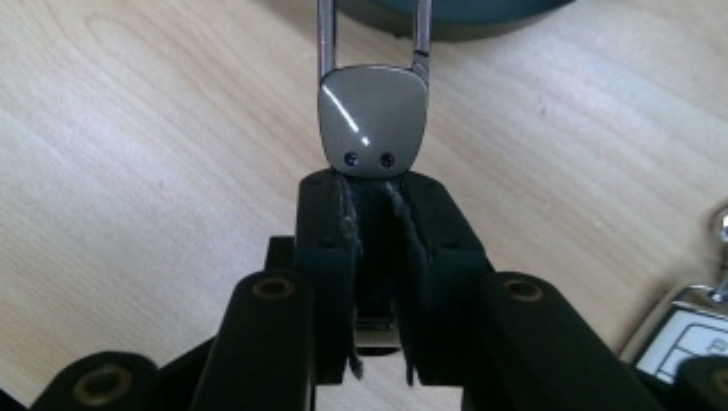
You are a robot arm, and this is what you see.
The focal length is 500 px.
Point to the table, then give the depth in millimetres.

(74, 126), 175 mm

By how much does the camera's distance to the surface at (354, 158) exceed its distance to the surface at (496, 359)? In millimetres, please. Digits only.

37

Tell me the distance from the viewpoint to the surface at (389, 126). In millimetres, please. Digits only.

101

